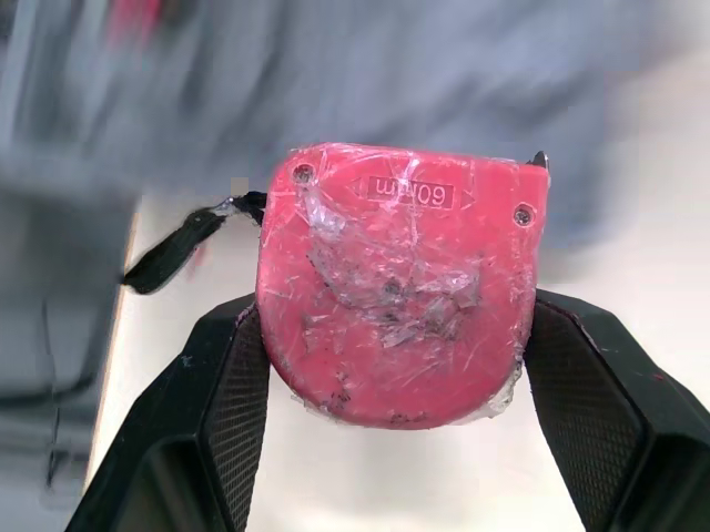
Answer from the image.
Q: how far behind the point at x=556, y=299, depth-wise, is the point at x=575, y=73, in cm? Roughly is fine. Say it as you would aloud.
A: Ten centimetres.
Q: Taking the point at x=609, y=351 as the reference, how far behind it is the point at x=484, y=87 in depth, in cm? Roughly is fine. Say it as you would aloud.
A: Twelve centimetres.
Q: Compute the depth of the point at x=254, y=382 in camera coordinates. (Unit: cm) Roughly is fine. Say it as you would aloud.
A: Eight centimetres.
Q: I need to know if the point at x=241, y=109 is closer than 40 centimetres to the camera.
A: Yes.
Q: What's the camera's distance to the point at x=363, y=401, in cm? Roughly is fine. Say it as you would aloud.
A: Eight centimetres.
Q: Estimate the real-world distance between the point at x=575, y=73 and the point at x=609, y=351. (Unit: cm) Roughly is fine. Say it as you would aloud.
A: Sixteen centimetres.
